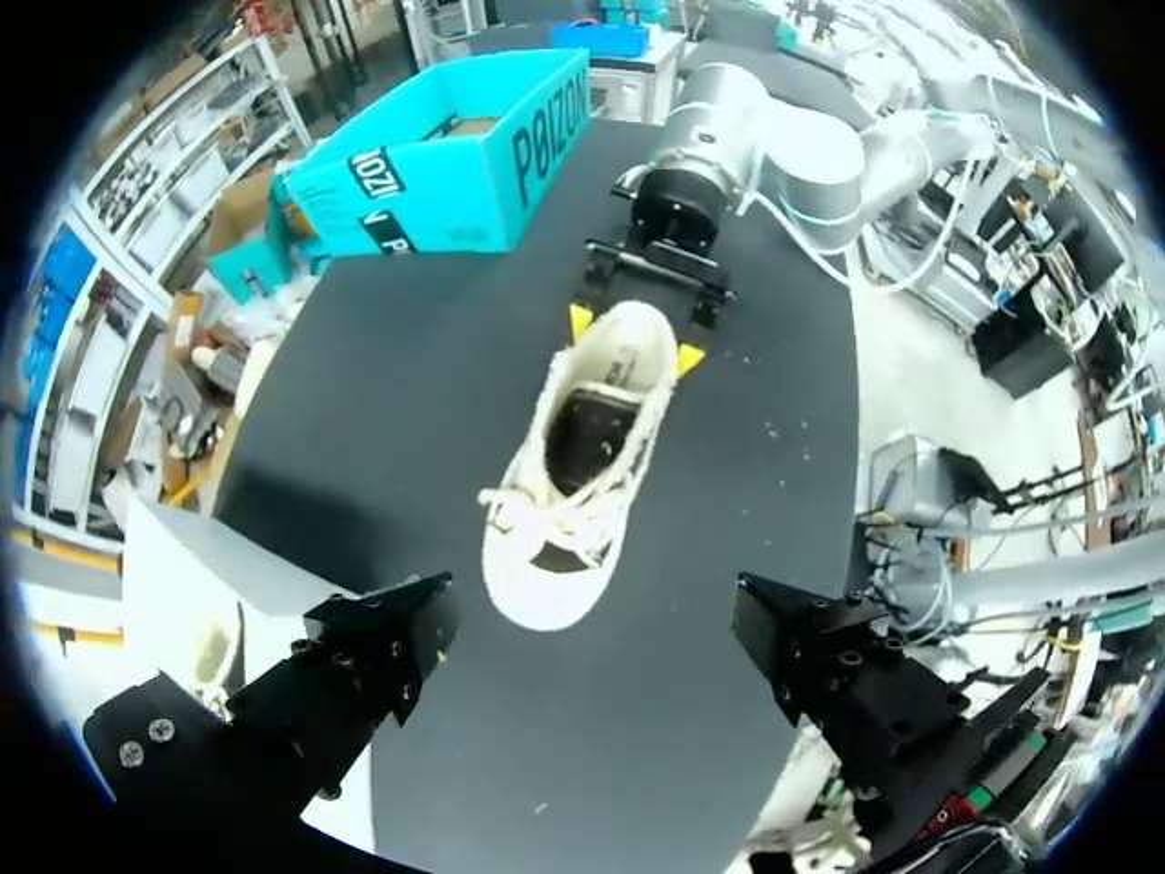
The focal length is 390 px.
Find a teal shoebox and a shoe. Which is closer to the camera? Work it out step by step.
Teal shoebox: pixel (446, 164), depth ≈ 26.5 cm
Shoe: pixel (559, 505), depth ≈ 22.0 cm
Compare the depths: 22.0 < 26.5
Answer: shoe
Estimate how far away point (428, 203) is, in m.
0.313
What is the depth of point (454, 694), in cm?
25.5
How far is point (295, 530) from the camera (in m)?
0.294
